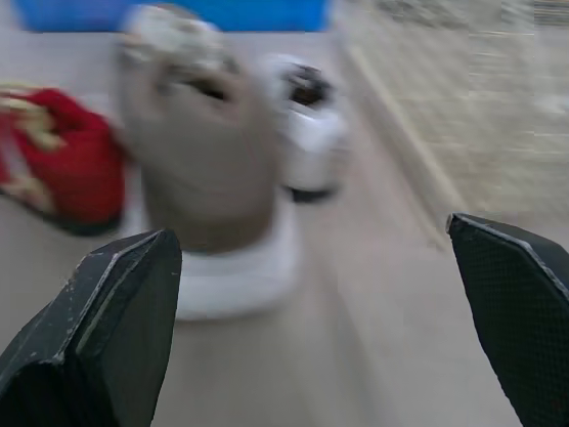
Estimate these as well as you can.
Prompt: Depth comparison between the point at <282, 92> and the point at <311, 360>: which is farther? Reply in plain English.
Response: Seen from the camera, of the point at <282, 92> and the point at <311, 360> the further one is the point at <282, 92>.

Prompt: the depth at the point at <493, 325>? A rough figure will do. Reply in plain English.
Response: The point at <493, 325> appears at a camera distance of 82 mm.

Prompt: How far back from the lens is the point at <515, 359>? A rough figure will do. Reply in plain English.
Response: The depth of the point at <515, 359> is 74 mm.

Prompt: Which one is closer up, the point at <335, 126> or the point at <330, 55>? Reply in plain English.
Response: Of the two, the point at <335, 126> and the point at <330, 55>, the one nearest the camera is the point at <335, 126>.

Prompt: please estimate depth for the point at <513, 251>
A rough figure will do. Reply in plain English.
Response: The estimated depth of the point at <513, 251> from the camera is 74 mm.

